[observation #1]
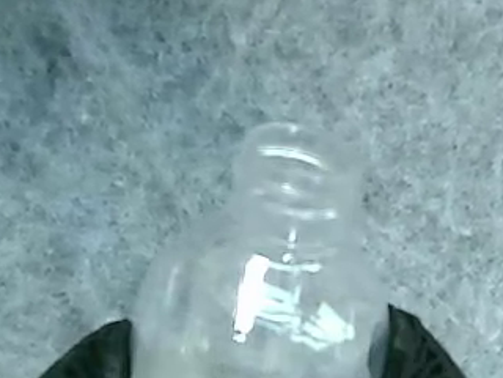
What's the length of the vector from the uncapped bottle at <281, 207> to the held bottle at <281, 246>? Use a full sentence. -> Between the uncapped bottle at <281, 207> and the held bottle at <281, 246>, the distance is 0.9 centimeters.
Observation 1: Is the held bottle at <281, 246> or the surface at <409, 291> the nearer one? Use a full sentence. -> Of the held bottle at <281, 246> and the surface at <409, 291>, the camera is closer to the held bottle at <281, 246>.
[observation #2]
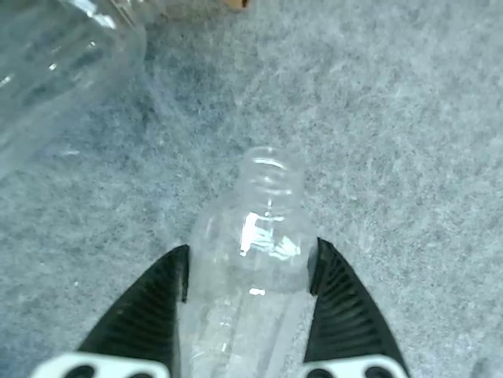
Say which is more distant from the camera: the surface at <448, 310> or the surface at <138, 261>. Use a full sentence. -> For the surface at <448, 310> versus the surface at <138, 261>, the deeper object is the surface at <448, 310>.
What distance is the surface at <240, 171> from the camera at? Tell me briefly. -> The scene depth at the surface at <240, 171> is 16.5 centimeters.
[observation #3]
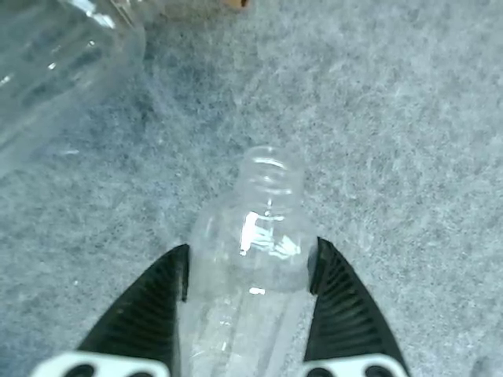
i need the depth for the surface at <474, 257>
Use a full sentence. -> Along the camera's viewing axis, the surface at <474, 257> is 19.5 centimeters out.
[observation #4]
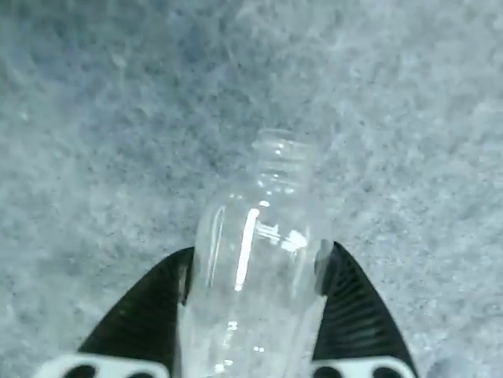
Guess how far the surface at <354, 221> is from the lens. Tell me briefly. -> The scene depth at the surface at <354, 221> is 15.1 centimeters.
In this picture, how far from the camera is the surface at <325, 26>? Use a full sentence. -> From where the picture was taken, the surface at <325, 26> is about 12.6 centimeters away.
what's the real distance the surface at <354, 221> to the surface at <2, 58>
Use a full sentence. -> Going straight from the surface at <354, 221> to the surface at <2, 58> covers 14.5 centimeters.
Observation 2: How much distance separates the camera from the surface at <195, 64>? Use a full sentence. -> By my estimate, the surface at <195, 64> is 15.5 centimeters from the camera.
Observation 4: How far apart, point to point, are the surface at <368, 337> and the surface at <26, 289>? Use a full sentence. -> The surface at <368, 337> and the surface at <26, 289> are 14.1 centimeters apart.
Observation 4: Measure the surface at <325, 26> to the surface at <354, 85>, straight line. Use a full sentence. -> The estimated distance from the surface at <354, 85> to the surface at <325, 26> is 2.3 centimeters.
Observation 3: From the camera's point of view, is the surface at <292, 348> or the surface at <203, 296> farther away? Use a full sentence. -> In terms of distance to the camera, between the surface at <203, 296> and the surface at <292, 348> the larger belongs to the surface at <292, 348>.
